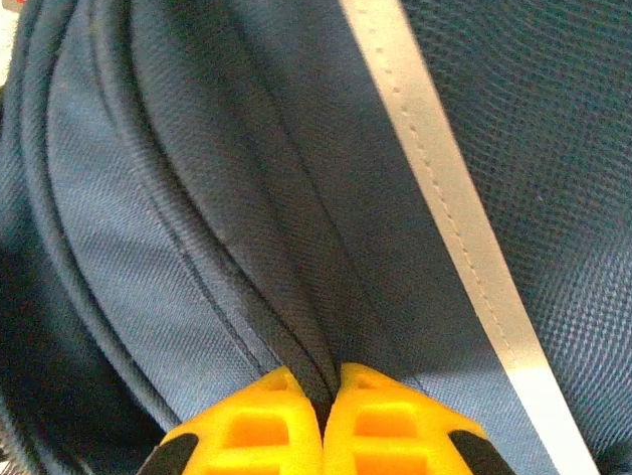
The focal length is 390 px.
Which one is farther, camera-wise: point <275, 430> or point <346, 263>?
The more distant is point <346, 263>.
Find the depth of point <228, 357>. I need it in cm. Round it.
9 cm or so.
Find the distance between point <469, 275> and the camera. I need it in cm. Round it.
It's roughly 9 cm from the lens.
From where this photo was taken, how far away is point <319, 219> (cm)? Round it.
Roughly 9 cm from the viewpoint.
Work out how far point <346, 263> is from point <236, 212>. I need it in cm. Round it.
I'd say 3 cm.
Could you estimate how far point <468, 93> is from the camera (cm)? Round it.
It's roughly 8 cm from the lens.
